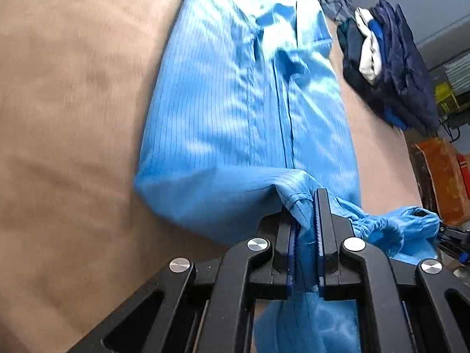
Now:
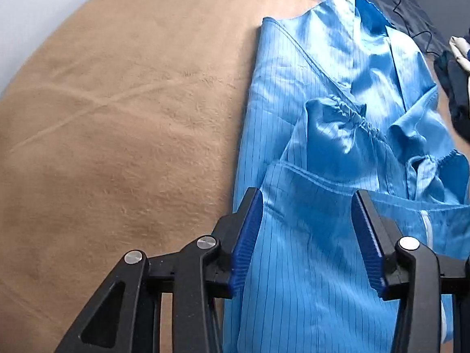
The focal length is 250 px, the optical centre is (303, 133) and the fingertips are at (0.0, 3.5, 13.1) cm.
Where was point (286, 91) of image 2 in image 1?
[207, 11]
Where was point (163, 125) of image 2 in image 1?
[119, 17]
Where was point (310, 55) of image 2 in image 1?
out of view
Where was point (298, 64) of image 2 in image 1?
out of view
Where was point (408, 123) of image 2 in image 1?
[294, 52]
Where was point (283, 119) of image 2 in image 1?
[202, 25]
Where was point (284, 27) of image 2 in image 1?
out of view
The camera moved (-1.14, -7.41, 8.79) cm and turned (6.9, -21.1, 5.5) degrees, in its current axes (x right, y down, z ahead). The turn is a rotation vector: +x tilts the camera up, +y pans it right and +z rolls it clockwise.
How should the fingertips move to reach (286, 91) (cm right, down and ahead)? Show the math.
Match in image 1: (207, 11)
Lens distortion: too large to triangulate
Depth ≈ 23.3 cm
Right of the camera = (x - centre x) · depth / focal length = (286 - 303) · 23.3 / 250 = -1.6 cm
Down from the camera = (y - centre y) · depth / focal length = (91 - 133) · 23.3 / 250 = -3.9 cm
Offset = (right, down, depth) - fingertips = (-1.6, -3.9, 23.3) - (0.0, 3.5, 13.1) = (-1.6, -7.4, 10.2) cm
Between the fingers? no
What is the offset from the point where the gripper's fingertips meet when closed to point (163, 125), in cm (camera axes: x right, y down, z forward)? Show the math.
Match in image 1: (119, 17)
Lens distortion: too large to triangulate
Depth ≈ 16.9 cm
Right of the camera ≈ -10.7 cm
Down from the camera ≈ -0.6 cm
Offset = (right, down, depth) - fingertips = (-10.7, -0.6, 16.9) - (0.0, 3.5, 13.1) = (-10.7, -4.1, 3.8) cm
Between the fingers? no
